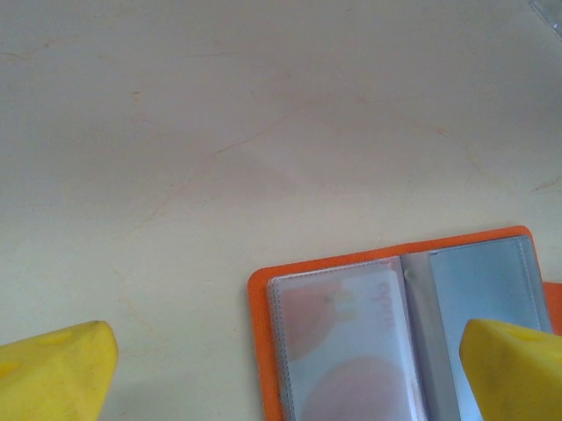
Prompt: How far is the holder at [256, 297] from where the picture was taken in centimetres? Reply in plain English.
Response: I'd estimate 14.6 cm.

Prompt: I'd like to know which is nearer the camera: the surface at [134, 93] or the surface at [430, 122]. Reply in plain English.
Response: The surface at [134, 93], it seems.

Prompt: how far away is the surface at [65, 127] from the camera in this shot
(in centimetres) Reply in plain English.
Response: About 14.5 cm from the camera.

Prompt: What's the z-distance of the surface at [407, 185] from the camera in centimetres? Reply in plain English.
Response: 17.0 cm from the camera.

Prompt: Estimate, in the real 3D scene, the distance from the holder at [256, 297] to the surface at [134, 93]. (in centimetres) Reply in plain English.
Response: approx 10.5 cm

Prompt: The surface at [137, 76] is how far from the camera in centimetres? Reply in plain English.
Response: I'd say 15.4 cm.

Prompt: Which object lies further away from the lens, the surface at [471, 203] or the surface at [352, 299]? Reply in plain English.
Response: My answer is the surface at [471, 203].

